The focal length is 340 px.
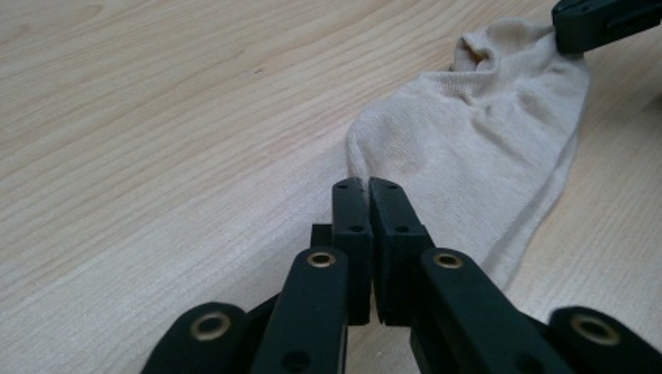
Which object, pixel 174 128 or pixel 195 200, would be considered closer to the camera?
pixel 195 200

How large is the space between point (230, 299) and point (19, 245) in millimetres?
90

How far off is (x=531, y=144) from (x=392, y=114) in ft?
0.236

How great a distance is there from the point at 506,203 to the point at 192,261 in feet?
0.446

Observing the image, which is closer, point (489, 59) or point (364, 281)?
point (364, 281)

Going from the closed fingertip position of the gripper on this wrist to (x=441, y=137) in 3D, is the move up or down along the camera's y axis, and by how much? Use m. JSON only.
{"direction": "up", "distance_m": 0.032}

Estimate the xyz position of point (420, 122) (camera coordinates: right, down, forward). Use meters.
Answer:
(0.044, -0.032, 0.168)

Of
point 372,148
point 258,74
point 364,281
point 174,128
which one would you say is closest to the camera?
point 364,281

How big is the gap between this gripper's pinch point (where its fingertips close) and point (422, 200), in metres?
0.037

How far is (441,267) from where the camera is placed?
0.227 feet

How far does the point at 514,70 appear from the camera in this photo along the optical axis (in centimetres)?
18.5

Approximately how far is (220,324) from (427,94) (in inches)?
6.28

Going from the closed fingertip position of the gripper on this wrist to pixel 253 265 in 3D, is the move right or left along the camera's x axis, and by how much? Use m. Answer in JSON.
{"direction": "left", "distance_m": 0.042}

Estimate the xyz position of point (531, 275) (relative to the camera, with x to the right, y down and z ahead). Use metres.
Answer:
(0.087, 0.038, 0.146)

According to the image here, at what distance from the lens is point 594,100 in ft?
0.694

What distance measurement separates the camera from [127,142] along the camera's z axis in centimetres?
16.8

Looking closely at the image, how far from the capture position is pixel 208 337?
0.056 metres

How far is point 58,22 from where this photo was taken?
212 millimetres

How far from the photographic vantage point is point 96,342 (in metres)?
0.121

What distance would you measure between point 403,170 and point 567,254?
8.4 cm

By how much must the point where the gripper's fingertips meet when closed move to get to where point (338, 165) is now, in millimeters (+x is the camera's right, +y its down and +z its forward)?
(-6, -18, 57)

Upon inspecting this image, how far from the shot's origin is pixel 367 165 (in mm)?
143

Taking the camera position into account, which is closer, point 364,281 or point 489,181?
point 364,281

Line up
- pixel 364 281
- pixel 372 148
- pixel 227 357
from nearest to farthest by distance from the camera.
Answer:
pixel 227 357 → pixel 364 281 → pixel 372 148

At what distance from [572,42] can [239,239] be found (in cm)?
19.4

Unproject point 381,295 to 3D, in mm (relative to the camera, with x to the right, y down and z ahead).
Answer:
(12, 26, 81)

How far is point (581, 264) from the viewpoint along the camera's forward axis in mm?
151
